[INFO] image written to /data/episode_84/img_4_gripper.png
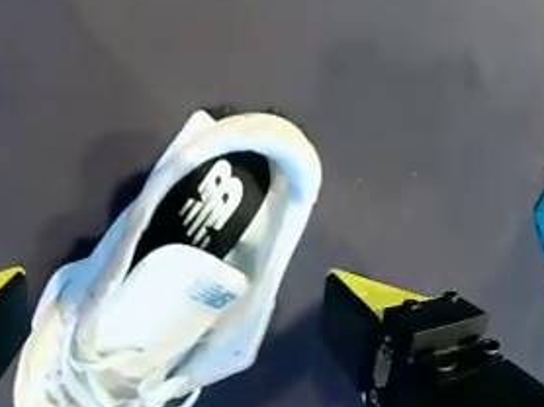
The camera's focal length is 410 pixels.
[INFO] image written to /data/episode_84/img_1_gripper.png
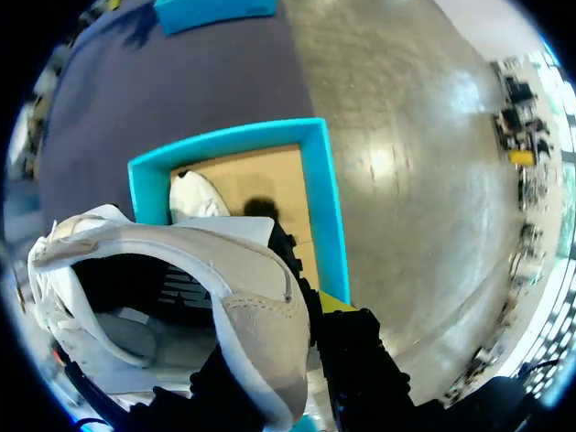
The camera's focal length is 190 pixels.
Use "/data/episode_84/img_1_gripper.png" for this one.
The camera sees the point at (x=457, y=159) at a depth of 153.4 cm.
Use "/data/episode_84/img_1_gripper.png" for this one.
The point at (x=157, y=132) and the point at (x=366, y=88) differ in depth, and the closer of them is the point at (x=157, y=132).
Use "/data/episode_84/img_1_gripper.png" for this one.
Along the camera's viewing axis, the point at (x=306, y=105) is 37.8 cm out.
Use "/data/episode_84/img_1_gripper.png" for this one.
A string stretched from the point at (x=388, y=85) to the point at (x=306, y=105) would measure 149.1 cm.
